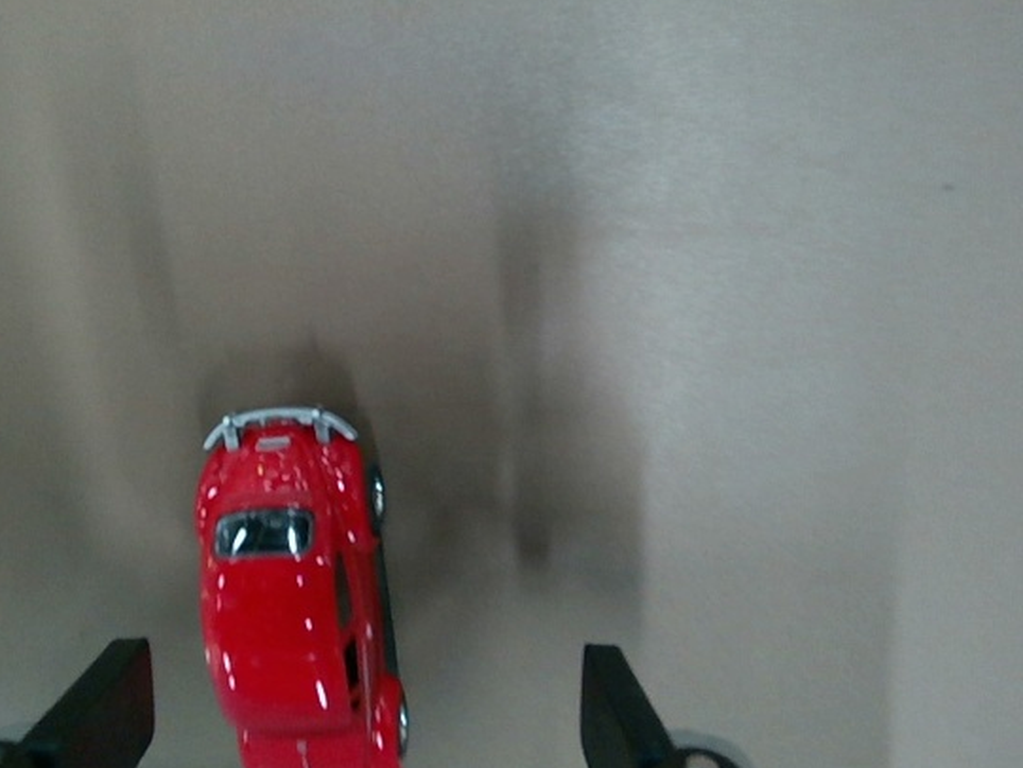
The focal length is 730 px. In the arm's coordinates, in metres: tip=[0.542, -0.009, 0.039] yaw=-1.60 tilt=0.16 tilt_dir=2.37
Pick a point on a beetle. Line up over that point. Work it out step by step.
Beetle: at (297, 608)
Where the gripper would land: (399, 574)
Offset right in the image ~ -0.018 m
Offset up in the image ~ 0.009 m, ignoring height (the point only appears below the landing spot because of the viewpoint)
Image right, in the arm's axes = (cos(yaw), sin(yaw)) = (cos(-1.60), sin(-1.60)) = (-0.029, -1.000)
Image up, in the arm's axes = (-sin(yaw), cos(yaw)) = (1.000, -0.029)
Move = offset right * image right + offset up * image up = -0.018 * (-0.029, -1.000) + 0.009 * (1.000, -0.029) = (0.010, 0.018) m
Goal = tip + move = (0.542, -0.009) + (0.010, 0.018) = (0.552, 0.009) m
Length of the move = sqrt(0.010**2 + 0.018**2) = 0.021 m
Lined up before moving (within 0.02 m)? 0.021 >= 0.02, so no
